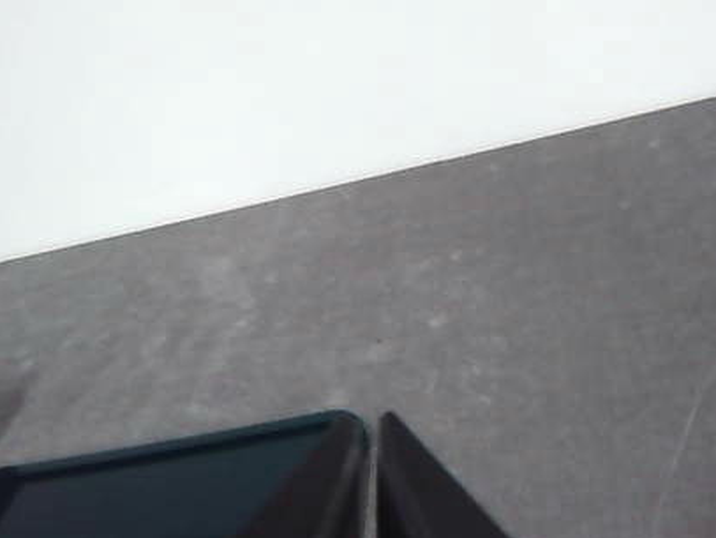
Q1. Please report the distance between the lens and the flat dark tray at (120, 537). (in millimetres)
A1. 422 mm

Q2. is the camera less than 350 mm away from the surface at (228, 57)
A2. no

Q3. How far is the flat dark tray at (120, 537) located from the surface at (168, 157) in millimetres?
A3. 428 mm

